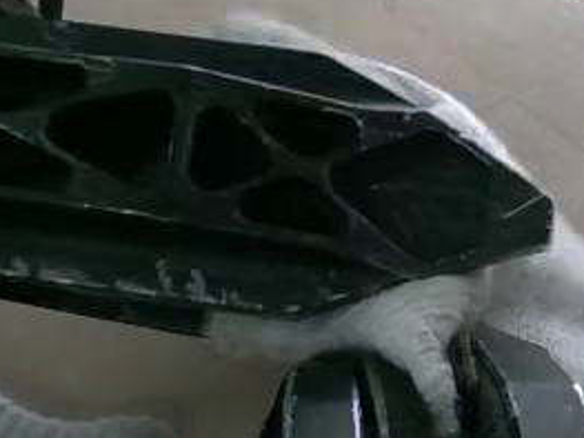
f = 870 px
viewer distance to the point at <496, 203>	93 millimetres.
d(the point at <78, 58>, the point at <518, 232>)	50 millimetres.
nearer of the point at <116, 421> and the point at <78, 58>	The point at <78, 58>.
camera-to-point at <514, 219> distance	93 millimetres.
